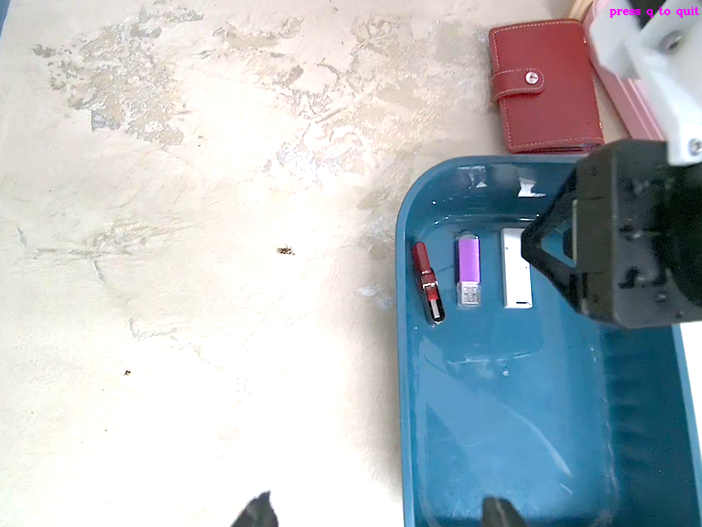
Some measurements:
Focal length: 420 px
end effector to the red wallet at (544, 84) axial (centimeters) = 30
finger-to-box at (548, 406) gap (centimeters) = 23
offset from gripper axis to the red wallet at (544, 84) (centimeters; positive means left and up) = -12, 7
